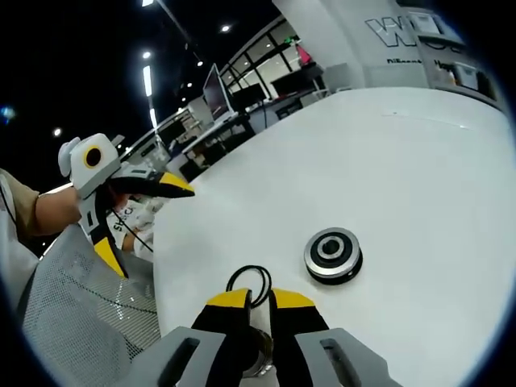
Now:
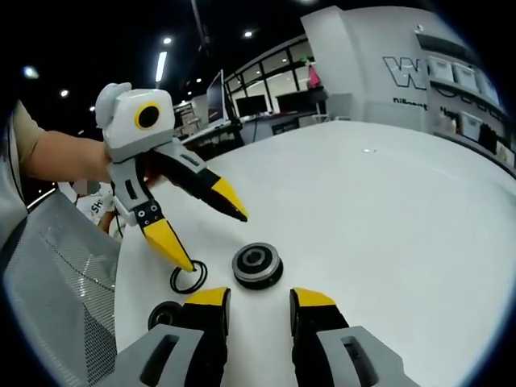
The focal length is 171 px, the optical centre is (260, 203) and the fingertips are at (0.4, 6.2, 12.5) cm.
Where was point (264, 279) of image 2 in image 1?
[346, 273]
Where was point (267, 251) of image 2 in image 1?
[345, 239]
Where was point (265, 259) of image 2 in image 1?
[345, 249]
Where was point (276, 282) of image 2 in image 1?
[356, 275]
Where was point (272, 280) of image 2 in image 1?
[351, 273]
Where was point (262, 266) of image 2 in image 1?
[343, 258]
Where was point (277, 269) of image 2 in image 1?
[358, 261]
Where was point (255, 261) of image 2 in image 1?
[334, 252]
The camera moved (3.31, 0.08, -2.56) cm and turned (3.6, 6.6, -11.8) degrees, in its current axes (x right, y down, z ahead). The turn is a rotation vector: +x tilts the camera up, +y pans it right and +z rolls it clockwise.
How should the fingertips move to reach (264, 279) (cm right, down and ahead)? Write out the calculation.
Match in image 1: (346, 273)
Lens distortion: too large to triangulate
Estimated depth ≈ 12.7 cm
Right of the camera ≈ 0.3 cm
Down from the camera ≈ 6.0 cm
From the fingertips = (right, down, depth) - fingertips = (0.3, 6.0, 12.7) - (0.4, 6.2, 12.5) = (-0.1, -0.2, 0.2) cm
Between the fingers? yes
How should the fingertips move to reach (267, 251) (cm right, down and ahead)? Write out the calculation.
Match in image 1: (345, 239)
Lens distortion: too large to triangulate
Estimated depth ≈ 14.6 cm
Right of the camera = (x - centre x) · depth / focal length = (267 - 260) · 14.6 / 171 = 0.6 cm
Down from the camera = (y - centre y) · depth / focal length = (251 - 203) · 14.6 / 171 = 4.1 cm
From the fingertips = (right, down, depth) - fingertips = (0.6, 4.1, 14.6) - (0.4, 6.2, 12.5) = (0.2, -2.1, 2.1) cm
Between the fingers? no
